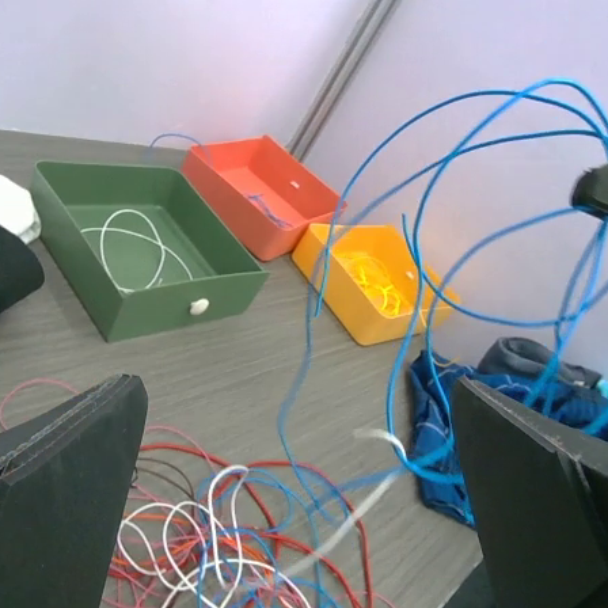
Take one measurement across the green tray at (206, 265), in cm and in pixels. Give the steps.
Real span: about 21.0 cm
Edges: (97, 165), (196, 322)
Span in the image = sqrt((196 - 97)^2 + (322 - 165)^2) = 186 px
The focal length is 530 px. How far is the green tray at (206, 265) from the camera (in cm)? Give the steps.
Distance from the camera = focal length * real span / span in the image = 530 * 21.0 / 186 = 59.8 cm
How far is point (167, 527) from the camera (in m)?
0.402
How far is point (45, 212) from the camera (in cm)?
52.1
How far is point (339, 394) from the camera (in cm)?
61.8
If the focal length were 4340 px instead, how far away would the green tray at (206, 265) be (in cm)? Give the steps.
Distance from the camera = focal length * real span / span in the image = 4340 * 21.0 / 186 = 490.0 cm
